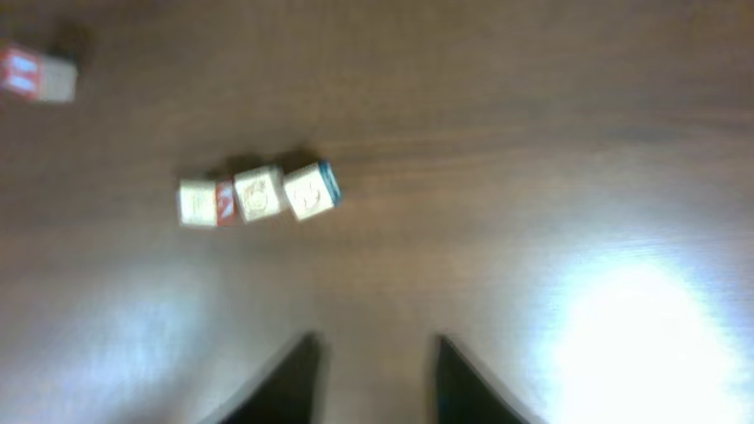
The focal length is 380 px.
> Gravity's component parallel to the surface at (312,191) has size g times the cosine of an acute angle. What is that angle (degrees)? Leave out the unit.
81
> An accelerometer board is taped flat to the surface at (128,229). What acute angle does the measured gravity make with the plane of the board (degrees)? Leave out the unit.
90
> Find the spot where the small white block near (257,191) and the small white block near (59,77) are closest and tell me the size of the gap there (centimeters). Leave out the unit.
15.3
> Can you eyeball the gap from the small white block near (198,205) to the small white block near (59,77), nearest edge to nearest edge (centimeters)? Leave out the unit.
11.0
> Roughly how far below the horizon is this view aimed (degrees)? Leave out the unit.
74
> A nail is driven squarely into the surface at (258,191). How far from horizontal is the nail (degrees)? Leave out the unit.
81
